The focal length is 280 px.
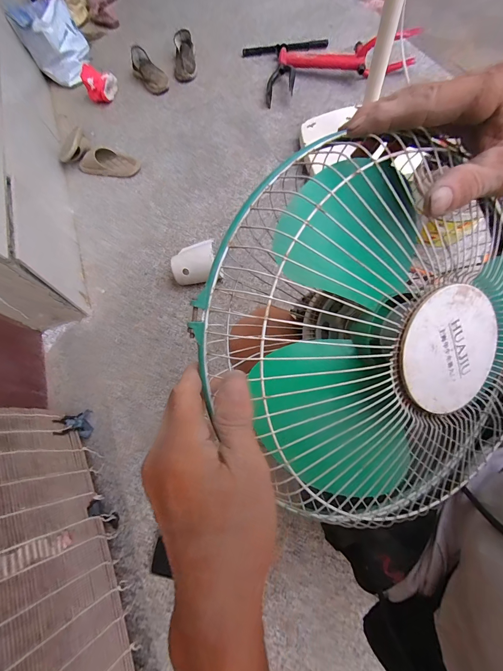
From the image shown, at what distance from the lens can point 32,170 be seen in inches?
34.34

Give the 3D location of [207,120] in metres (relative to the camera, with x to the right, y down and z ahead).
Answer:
(-0.173, -0.850, 1.120)

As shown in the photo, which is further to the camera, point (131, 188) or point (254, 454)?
point (131, 188)

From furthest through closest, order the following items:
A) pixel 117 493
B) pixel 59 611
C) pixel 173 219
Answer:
pixel 173 219
pixel 117 493
pixel 59 611

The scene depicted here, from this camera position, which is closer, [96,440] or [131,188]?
[96,440]

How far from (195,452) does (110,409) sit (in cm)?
70.0

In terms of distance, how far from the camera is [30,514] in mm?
490

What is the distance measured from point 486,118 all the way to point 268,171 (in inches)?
38.53

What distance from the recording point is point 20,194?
28.70 inches

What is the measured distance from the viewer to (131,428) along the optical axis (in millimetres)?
729

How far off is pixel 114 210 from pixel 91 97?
1.932ft

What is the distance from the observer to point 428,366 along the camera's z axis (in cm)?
19.2

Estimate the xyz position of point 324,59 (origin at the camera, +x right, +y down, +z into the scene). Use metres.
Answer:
(0.290, -1.091, 1.119)

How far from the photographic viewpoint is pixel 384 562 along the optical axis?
307mm

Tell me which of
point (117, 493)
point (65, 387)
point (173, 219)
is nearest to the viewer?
point (117, 493)

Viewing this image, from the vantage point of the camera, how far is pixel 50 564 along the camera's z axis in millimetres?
480

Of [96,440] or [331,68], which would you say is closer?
[96,440]

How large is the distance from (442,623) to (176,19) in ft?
6.503

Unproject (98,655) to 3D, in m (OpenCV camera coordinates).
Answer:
(-0.255, 0.533, 0.471)

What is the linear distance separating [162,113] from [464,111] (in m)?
1.350

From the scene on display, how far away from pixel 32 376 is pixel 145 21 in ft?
5.377

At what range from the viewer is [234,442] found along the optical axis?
0.515ft

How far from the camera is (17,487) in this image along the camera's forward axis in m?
0.497
